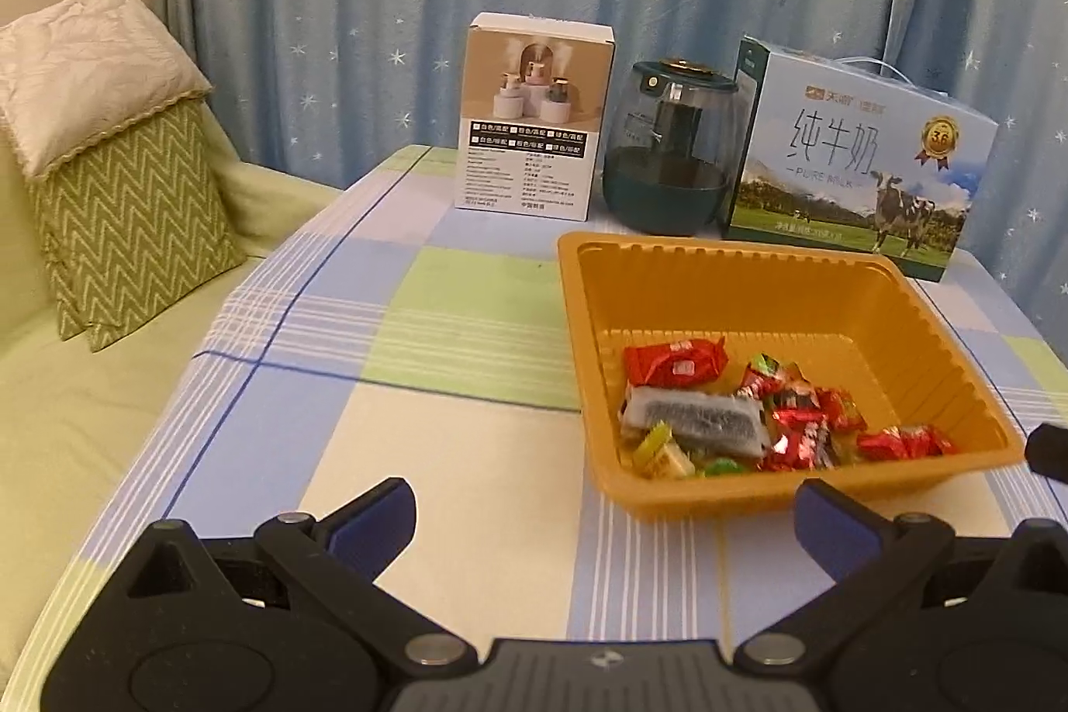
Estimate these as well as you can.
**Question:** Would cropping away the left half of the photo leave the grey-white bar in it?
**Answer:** yes

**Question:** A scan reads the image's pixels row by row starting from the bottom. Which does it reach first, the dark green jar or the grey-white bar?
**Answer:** the grey-white bar

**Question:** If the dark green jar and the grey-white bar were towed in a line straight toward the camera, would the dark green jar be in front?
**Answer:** no

